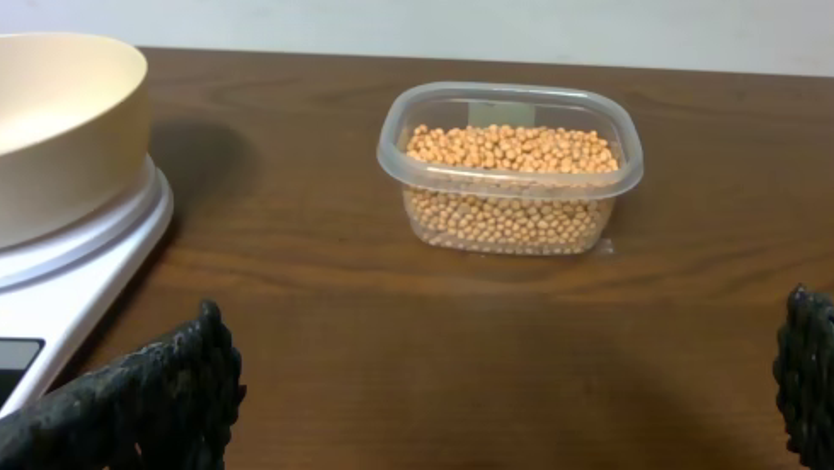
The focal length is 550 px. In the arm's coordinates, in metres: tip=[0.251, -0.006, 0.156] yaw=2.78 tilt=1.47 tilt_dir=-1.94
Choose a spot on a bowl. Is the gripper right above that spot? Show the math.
Bowl: at (26, 113)
Spot straight below the gripper: below the image
Error right in the image ≈ -0.300 m
Error up in the image ≈ 0.250 m
Image right, in the arm's axes = (cos(yaw), sin(yaw)) = (cos(2.78), sin(2.78)) = (-0.935, 0.354)
Image up, in the arm's axes = (-sin(yaw), cos(yaw)) = (-0.354, -0.935)
Move = error right · image right + error up · image up = -0.300 · (-0.935, 0.354) + 0.250 · (-0.354, -0.935) = (0.192, -0.340) m
Goal = tip + move = (0.251, -0.006) + (0.192, -0.340) = (0.443, -0.346) m
Length of the move = √(0.192² + (-0.340)²) = 0.390 m
Lined up (within 0.02 m)? 0.390 ≥ 0.02, so no
